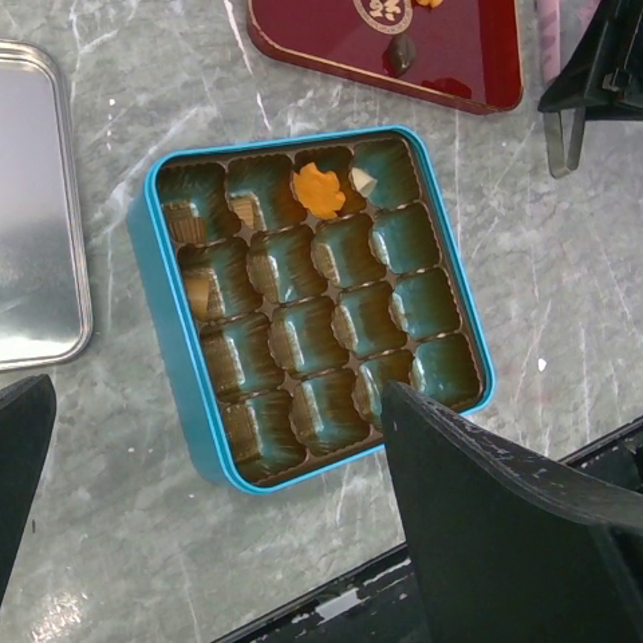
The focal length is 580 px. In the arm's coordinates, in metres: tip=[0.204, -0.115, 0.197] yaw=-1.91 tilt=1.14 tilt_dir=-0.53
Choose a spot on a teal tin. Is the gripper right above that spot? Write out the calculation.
Teal tin: pixel (265, 422)
Spot straight below the gripper: (98, 422)
Offset right in the picture ≈ 0.095 m
Offset up in the picture ≈ 0.002 m
Picture right, in the arm's axes = (cos(yaw), sin(yaw)) = (cos(-1.91), sin(-1.91)) = (-0.333, -0.943)
Picture up, in the arm's axes = (-sin(yaw), cos(yaw)) = (0.943, -0.333)
Move = offset right * picture right + offset up * picture up = 0.095 * (-0.333, -0.943) + 0.002 * (0.943, -0.333) = (-0.030, -0.090) m
Goal = tip + move = (0.204, -0.115) + (-0.030, -0.090) = (0.174, -0.205) m
Distance to move = sqrt((-0.030)^2 + (-0.090)^2) = 0.095 m
Lined up (within 0.02 m)? 0.095 >= 0.02, so no
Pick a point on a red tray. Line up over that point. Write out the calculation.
Red tray: pixel (320, 34)
Spot straight below the gripper: (98, 422)
Offset right in the picture ≈ 0.141 m
Offset up in the picture ≈ 0.281 m
Picture right, in the arm's axes = (cos(yaw), sin(yaw)) = (cos(-1.91), sin(-1.91)) = (-0.333, -0.943)
Picture up, in the arm's axes = (-sin(yaw), cos(yaw)) = (0.943, -0.333)
Move = offset right * picture right + offset up * picture up = 0.141 * (-0.333, -0.943) + 0.281 * (0.943, -0.333) = (0.218, -0.227) m
Goal = tip + move = (0.204, -0.115) + (0.218, -0.227) = (0.422, -0.342) m
Distance to move = sqrt(0.218^2 + (-0.227)^2) = 0.315 m
Already lined up (within 0.02 m)? 0.315 >= 0.02, so no
